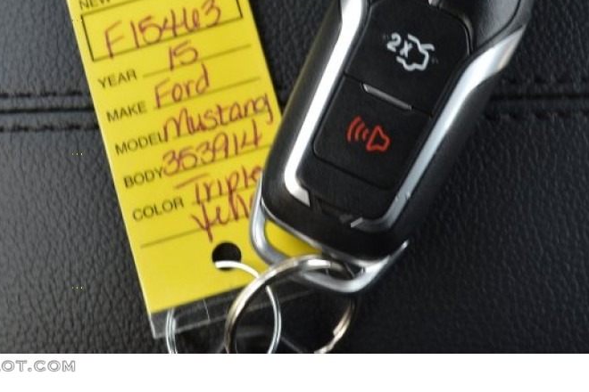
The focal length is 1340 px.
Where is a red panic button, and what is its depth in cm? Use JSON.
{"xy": [369, 135], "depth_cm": 24.3}
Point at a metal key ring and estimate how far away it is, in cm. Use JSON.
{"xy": [279, 277], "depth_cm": 24.8}
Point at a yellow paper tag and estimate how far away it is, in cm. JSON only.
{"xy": [178, 97], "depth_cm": 26.7}
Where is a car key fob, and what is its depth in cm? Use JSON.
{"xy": [404, 58], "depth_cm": 24.5}
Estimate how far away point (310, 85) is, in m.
0.249
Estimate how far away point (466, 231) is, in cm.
26.2
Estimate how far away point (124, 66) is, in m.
0.266
